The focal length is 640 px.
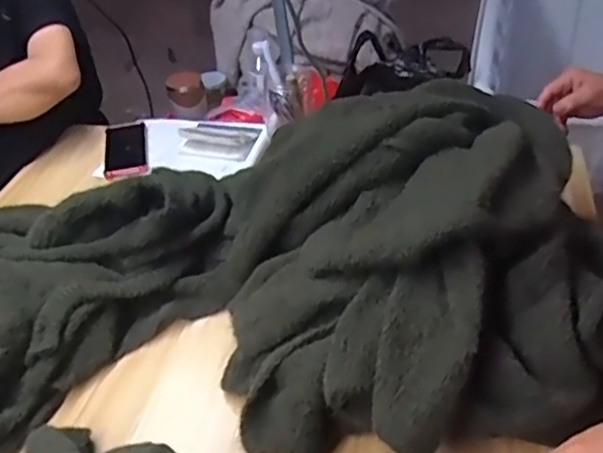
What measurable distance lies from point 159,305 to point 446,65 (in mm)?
672

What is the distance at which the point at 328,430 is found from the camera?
64.7 centimetres

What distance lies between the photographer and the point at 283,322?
2.285 ft

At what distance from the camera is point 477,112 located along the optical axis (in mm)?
809

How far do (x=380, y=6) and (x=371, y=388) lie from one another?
1197mm

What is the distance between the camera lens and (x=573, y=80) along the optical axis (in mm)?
834

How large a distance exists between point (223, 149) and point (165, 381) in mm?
470

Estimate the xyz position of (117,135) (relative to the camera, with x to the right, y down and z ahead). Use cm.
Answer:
(-34.3, -16.8, 119.1)

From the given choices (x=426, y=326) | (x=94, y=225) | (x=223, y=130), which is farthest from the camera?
(x=223, y=130)

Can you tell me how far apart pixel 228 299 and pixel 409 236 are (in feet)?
1.036

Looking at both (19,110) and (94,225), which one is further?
(19,110)

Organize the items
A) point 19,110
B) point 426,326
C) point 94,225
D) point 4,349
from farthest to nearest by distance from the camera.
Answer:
1. point 19,110
2. point 94,225
3. point 4,349
4. point 426,326

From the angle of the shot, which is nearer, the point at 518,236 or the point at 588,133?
the point at 518,236

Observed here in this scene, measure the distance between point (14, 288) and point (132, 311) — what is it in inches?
5.78

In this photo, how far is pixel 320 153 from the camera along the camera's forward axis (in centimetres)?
75.8

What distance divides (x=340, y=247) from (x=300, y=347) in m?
0.114

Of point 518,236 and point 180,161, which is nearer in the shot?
point 518,236

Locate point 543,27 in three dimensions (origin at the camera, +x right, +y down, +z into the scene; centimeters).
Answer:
(62.9, -51.8, 166.4)

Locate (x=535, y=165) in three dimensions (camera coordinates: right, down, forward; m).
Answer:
(0.262, -0.068, 0.717)

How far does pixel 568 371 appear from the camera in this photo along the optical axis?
611mm

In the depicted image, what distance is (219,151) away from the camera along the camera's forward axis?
1126 millimetres

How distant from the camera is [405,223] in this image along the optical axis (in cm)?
63.9

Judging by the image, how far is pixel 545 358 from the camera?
0.622 m
